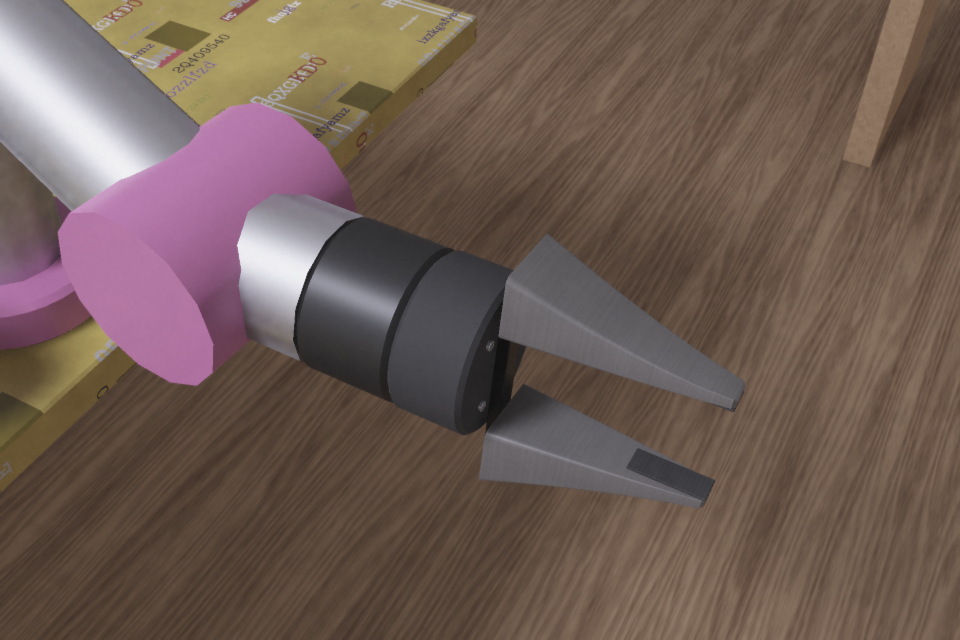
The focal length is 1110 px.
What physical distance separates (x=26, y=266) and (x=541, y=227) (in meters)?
1.35

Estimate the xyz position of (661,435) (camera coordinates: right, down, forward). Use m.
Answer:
(0.268, 0.170, 1.638)

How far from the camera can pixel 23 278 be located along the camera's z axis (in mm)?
702

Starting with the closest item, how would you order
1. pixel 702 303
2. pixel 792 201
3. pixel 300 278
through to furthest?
pixel 300 278
pixel 702 303
pixel 792 201

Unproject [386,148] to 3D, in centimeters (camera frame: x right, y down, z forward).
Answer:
(-18.0, -33.1, 214.3)

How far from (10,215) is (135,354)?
0.666 feet

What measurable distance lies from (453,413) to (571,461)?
0.06 metres

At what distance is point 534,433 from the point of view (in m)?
0.48

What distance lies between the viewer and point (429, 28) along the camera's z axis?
3.310 feet

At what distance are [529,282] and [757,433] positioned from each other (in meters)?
1.29

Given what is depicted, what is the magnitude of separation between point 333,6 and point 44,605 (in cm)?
86.5

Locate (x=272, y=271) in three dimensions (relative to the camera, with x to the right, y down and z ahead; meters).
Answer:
(-0.089, -0.021, 0.477)

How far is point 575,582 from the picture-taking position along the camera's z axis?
1455mm

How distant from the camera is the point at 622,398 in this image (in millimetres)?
1690

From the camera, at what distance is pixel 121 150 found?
19.79 inches

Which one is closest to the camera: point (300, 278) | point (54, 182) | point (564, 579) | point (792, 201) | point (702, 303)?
point (300, 278)

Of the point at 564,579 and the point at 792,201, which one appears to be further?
the point at 792,201

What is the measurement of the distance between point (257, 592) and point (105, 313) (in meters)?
0.99

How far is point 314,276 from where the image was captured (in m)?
0.47

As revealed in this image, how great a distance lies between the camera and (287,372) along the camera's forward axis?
1.71 meters

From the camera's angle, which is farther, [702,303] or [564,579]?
[702,303]

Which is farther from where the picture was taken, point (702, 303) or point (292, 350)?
point (702, 303)

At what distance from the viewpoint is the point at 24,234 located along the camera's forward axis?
26.97 inches
